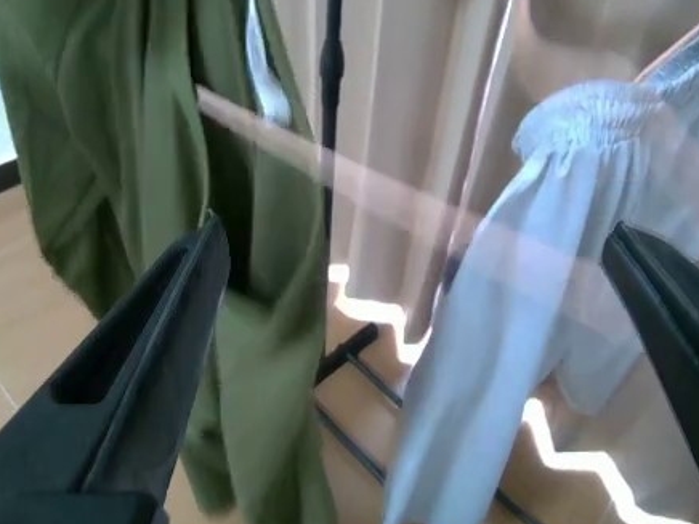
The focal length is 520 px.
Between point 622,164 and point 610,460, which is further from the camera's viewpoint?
point 610,460

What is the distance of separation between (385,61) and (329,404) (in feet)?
2.524

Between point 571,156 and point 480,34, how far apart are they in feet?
1.557

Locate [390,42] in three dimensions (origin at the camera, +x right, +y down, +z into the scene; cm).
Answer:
(6.6, -34.4, 82.2)

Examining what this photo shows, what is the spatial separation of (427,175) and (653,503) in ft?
2.733

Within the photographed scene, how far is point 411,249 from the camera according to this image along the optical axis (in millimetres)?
1126

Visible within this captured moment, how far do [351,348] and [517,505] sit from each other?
1.687ft

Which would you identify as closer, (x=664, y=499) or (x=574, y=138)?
(x=574, y=138)

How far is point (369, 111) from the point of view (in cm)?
98.0

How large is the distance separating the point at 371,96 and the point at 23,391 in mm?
1136

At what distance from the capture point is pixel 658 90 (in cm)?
36.2

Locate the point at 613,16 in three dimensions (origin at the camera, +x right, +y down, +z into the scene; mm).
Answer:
(321, -299, 619)

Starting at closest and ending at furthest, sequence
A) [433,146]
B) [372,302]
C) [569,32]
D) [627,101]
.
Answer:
[627,101] < [569,32] < [433,146] < [372,302]

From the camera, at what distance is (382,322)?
1.364 metres

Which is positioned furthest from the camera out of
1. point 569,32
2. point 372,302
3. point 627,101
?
point 372,302

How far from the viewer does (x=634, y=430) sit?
3.303ft

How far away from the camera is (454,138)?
0.910 metres

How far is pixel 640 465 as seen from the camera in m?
1.040

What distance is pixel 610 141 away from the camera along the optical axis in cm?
36.3

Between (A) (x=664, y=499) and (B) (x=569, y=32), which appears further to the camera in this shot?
(A) (x=664, y=499)

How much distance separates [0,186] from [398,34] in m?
1.629

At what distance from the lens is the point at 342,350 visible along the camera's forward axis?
131.5 centimetres

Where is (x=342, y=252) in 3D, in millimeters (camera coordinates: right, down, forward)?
(-15, -23, 1352)
